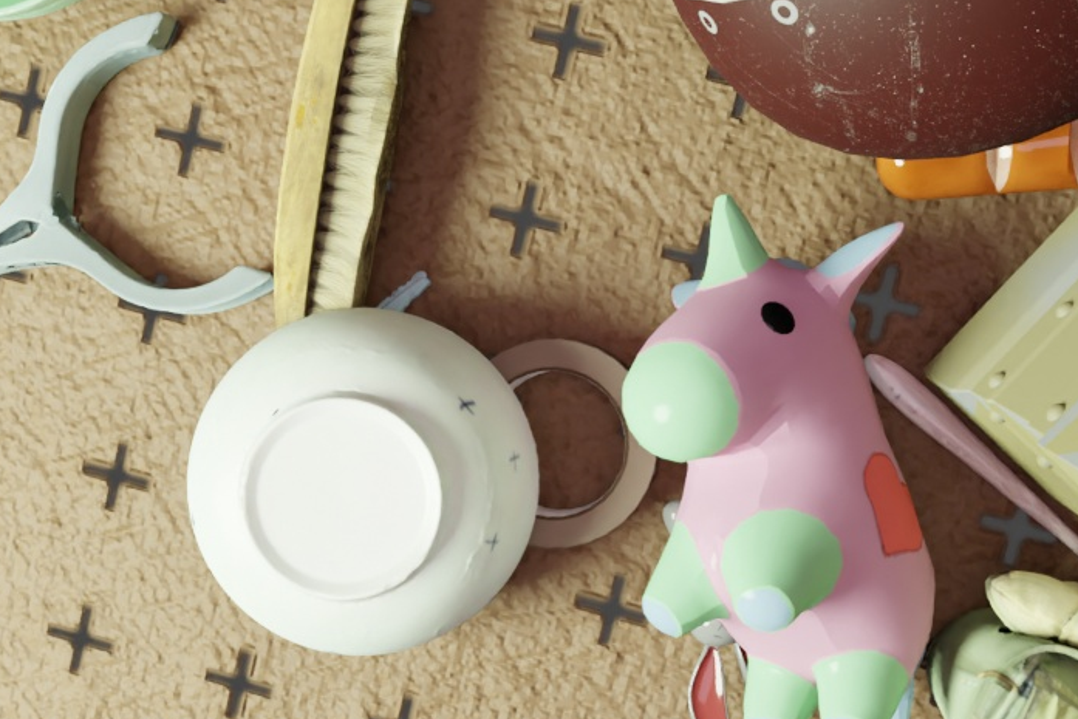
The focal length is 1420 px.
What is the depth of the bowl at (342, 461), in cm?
59.6
